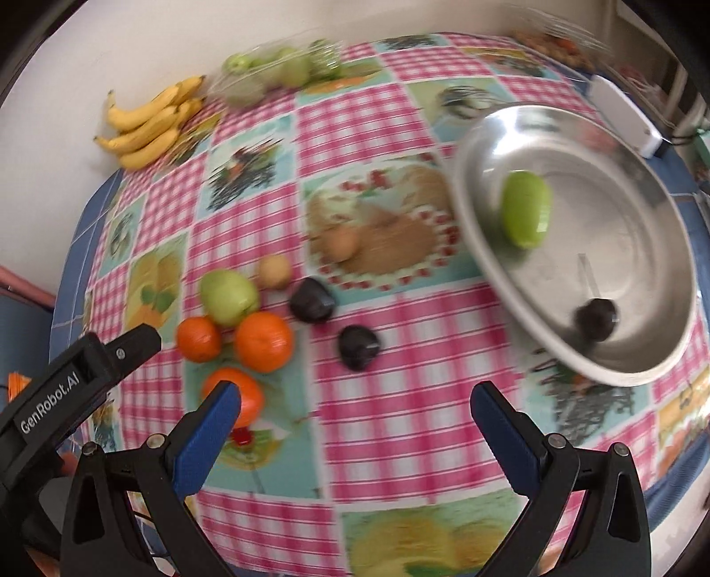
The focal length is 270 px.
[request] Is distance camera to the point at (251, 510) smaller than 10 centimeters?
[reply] nope
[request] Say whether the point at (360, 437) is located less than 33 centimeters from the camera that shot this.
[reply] yep
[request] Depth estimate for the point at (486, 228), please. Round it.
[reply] About 15 centimeters.
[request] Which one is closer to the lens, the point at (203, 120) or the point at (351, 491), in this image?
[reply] Closer: the point at (351, 491)
